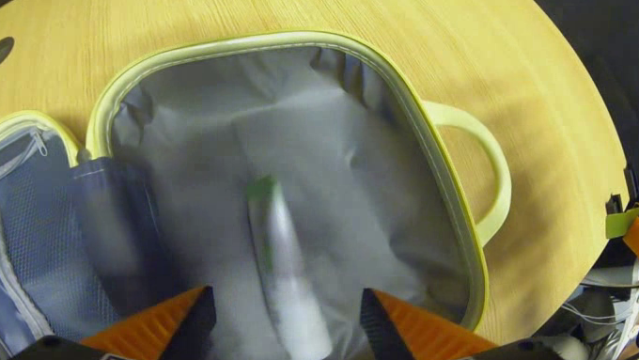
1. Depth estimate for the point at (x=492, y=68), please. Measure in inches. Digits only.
14.5
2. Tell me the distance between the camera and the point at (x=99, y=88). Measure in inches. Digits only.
9.0
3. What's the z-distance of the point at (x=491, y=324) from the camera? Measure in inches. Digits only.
11.5
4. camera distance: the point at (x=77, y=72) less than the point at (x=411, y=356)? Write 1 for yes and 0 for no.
0
